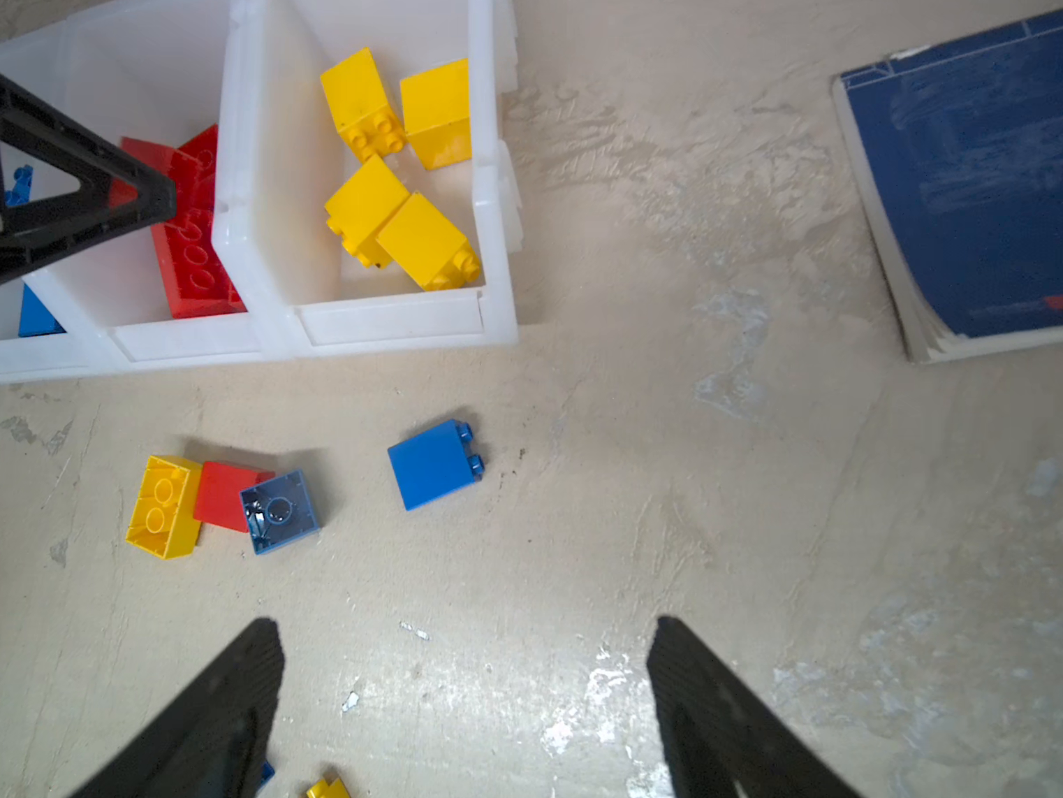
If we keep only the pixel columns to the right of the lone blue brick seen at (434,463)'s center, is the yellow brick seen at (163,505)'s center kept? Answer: No
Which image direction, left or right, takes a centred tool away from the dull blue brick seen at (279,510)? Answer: Right
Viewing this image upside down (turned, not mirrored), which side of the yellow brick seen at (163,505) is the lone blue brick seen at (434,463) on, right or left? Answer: Left
